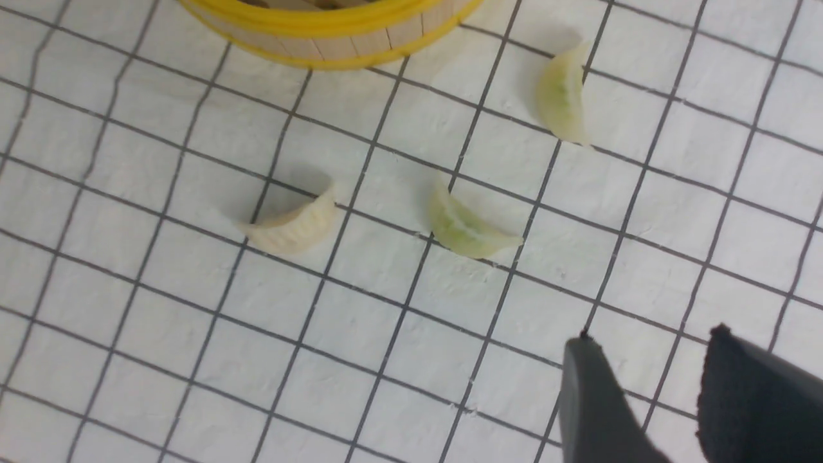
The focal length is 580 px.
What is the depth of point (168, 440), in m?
0.32
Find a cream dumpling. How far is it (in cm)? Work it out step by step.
Pixel: (292, 227)
Edge pixels: (253, 244), (336, 205)
Size in the image = sqrt((336 - 253)^2 + (244 - 205)^2) = 92 px
Physical size: about 4.9 cm
Depth = focal length * physical size / size in the image = 580 * 4.9 / 92 = 30.9 cm
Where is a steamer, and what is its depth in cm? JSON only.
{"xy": [334, 44], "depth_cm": 28.6}
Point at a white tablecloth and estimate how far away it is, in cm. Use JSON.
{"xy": [160, 290], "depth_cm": 32.6}
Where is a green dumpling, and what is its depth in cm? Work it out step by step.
Pixel: (469, 226)
Edge pixels: (452, 250), (476, 215)
Size in the image = sqrt((476 - 452)^2 + (250 - 215)^2) = 42 px
Physical size: about 2.3 cm
Depth = focal length * physical size / size in the image = 580 * 2.3 / 42 = 31.8 cm
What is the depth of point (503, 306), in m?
0.32
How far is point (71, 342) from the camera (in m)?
0.33
